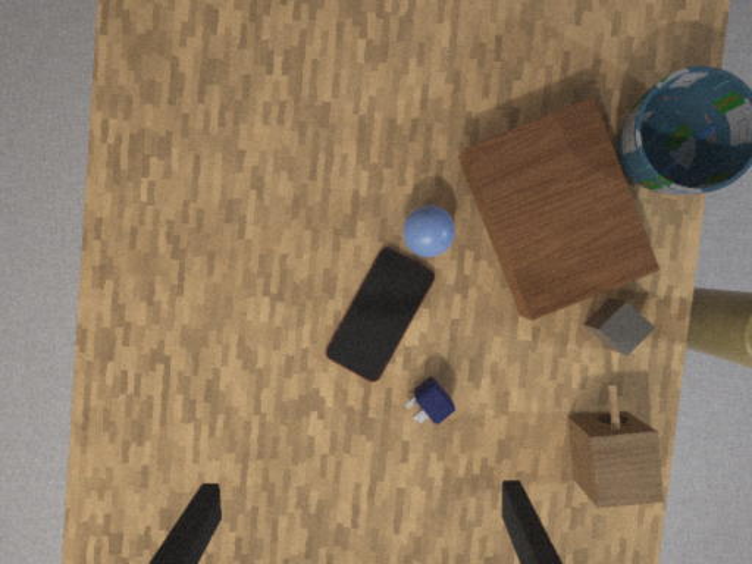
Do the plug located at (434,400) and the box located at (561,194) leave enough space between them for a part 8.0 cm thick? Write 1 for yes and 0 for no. 1
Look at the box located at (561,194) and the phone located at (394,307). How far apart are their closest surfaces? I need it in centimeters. 7.4
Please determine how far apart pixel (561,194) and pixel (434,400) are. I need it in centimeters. 25.6
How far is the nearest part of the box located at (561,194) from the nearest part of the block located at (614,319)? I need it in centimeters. 1.8
